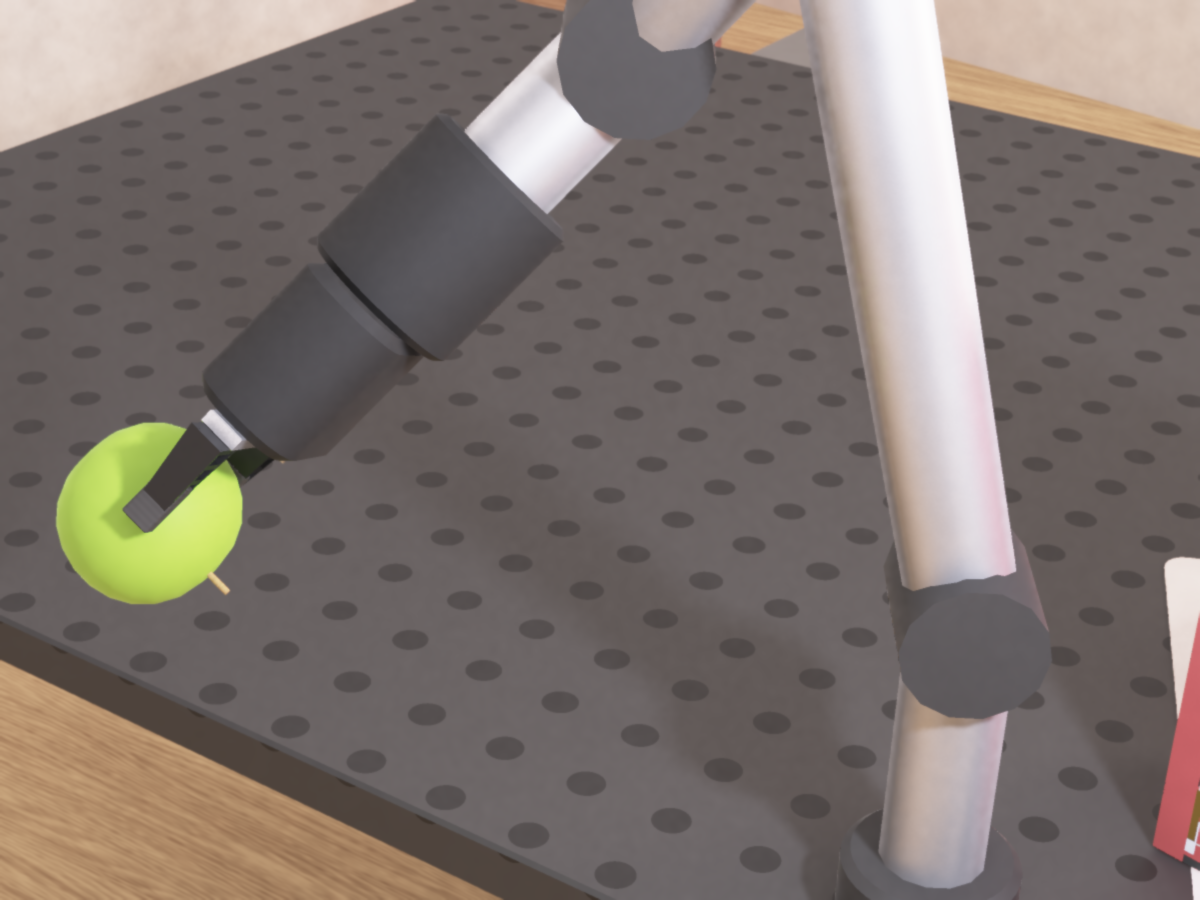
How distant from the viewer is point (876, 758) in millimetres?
996

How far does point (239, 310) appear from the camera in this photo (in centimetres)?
140.8

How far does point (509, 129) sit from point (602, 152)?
0.123 feet

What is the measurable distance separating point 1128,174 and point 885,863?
95.4cm

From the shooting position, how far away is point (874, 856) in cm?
87.8

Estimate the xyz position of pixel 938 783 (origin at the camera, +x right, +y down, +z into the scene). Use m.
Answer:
(0.134, 0.132, 0.837)

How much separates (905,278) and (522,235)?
0.141 meters

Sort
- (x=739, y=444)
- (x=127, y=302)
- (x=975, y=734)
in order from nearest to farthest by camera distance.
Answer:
(x=975, y=734), (x=739, y=444), (x=127, y=302)

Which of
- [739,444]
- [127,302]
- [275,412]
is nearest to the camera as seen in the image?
[275,412]

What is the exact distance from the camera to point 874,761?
0.993m

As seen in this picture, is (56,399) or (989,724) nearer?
(989,724)

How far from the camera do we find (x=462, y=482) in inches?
47.80

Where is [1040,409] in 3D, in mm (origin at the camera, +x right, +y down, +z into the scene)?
(275, -25, 1320)

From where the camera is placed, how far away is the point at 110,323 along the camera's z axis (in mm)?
1384

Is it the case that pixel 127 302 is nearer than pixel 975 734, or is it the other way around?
pixel 975 734

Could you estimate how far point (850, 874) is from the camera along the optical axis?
0.871 m

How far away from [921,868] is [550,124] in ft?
1.101

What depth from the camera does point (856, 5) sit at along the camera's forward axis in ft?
2.260

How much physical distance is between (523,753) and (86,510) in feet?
0.933

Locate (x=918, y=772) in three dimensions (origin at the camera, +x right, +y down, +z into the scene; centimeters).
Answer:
(12.6, 12.8, 83.9)

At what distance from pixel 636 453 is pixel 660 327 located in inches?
6.98

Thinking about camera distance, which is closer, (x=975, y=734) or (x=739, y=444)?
(x=975, y=734)

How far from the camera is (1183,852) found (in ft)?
3.057
